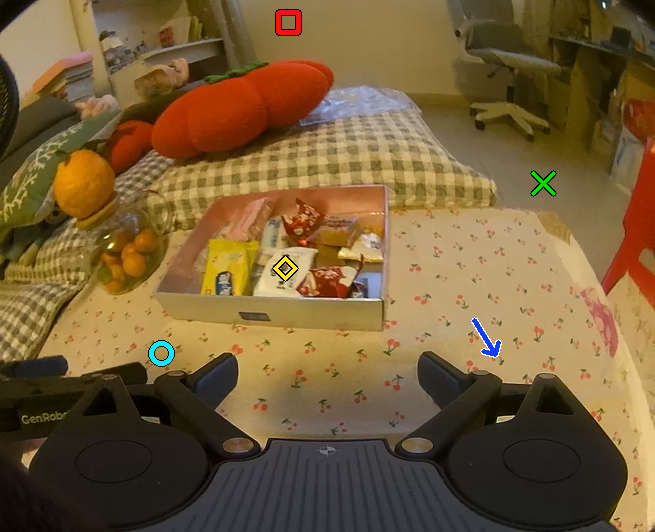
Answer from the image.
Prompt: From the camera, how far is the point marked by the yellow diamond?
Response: about 32.5 cm

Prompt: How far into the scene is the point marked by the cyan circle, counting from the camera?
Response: about 30.6 cm

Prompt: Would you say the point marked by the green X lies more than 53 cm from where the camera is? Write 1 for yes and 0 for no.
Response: 1

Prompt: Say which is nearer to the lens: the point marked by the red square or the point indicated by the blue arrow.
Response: the point indicated by the blue arrow

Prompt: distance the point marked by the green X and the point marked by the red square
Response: about 190.3 cm

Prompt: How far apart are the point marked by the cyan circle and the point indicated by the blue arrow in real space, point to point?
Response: about 35.0 cm

